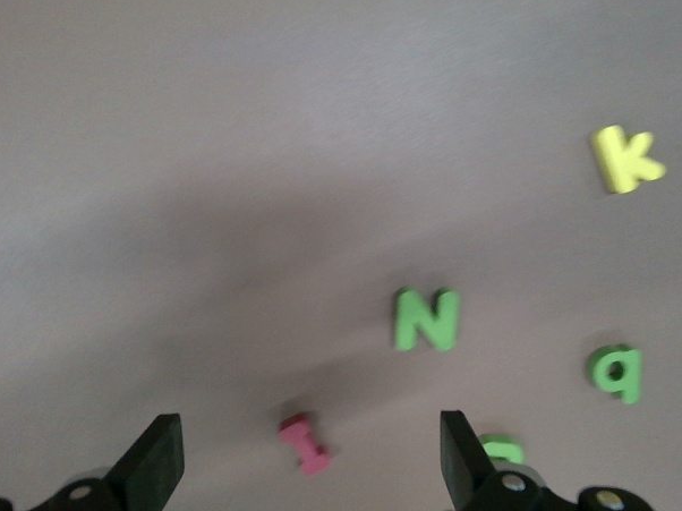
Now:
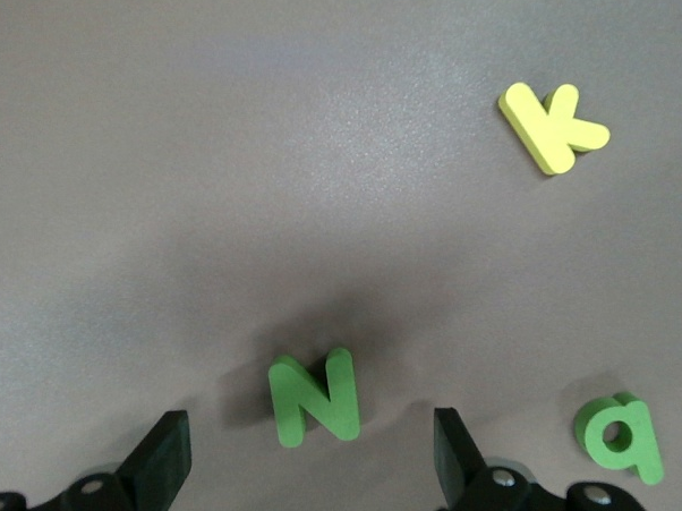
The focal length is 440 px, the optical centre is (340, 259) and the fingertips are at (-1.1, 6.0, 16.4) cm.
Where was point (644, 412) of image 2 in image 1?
[635, 357]
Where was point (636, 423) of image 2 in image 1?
[629, 363]
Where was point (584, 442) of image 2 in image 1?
[593, 372]
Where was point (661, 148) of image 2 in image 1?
out of view
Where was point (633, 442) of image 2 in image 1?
[624, 375]
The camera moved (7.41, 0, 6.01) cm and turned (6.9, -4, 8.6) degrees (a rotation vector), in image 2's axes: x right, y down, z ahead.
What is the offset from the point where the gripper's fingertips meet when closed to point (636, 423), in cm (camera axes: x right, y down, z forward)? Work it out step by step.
In image 1: (629, 363)
Lens distortion: small
Corrected for the turn = (629, 363) rotated by (-6.9, 4, -8.6) degrees = (703, 376)
Disparity in x = 703 - 636 = 67 px
Pixels from centre = 703 - 340 = 363 px
Depth = (focal length · move right - pixels from centre · move ahead) / disparity = (440 · 7.41 - 363 · 6.01) / 67 = (3260.4 - 2181.63) / 67 = 1078.77 / 67 = 16.1 cm
Right of the camera ≈ 11.0 cm
Down from the camera ≈ 6.1 cm
From the fingertips = (right, down, depth) - fingertips = (11.0, 6.1, 16.1) - (-1.1, 6.0, 16.4) = (12.1, 0.1, -0.3) cm
Between the fingers? no
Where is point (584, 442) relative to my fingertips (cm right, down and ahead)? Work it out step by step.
In image 1: (593, 372)
Lens distortion: small
Corrected for the turn = (593, 372) rotated by (-6.9, 4, -8.6) degrees = (665, 392)
Disparity in x = 665 - 584 = 81 px
Pixels from centre = 665 - 340 = 325 px
Depth = (focal length · move right - pixels from centre · move ahead) / disparity = (440 · 7.41 - 325 · 6.01) / 81 = (3260.4 - 1953.25) / 81 = 1307.15 / 81 = 16.1 cm
Right of the camera = (x - centre x) · depth / focal length = (584 - 340) · 16.1 / 440 = 8.9 cm
Down from the camera = (y - centre y) · depth / focal length = (442 - 259) · 16.1 / 440 = 6.7 cm
From the fingertips = (right, down, depth) - fingertips = (8.9, 6.7, 16.1) - (-1.1, 6.0, 16.4) = (10.0, 0.7, -0.3) cm
Between the fingers? no
